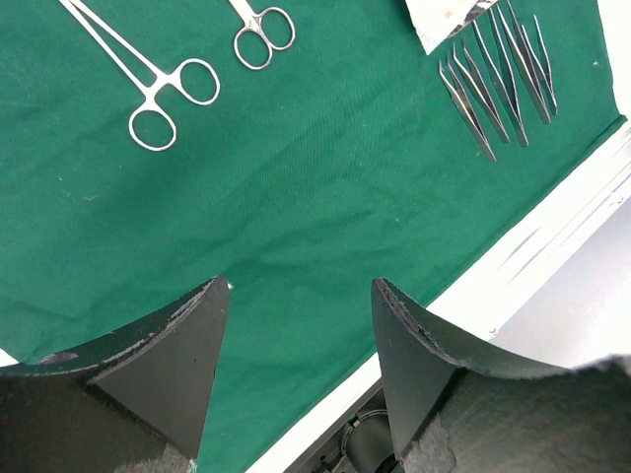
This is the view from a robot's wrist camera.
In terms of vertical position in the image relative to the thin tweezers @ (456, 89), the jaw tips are further down.
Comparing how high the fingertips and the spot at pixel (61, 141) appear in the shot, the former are lower.
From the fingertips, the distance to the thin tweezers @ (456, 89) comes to 28.5 centimeters.
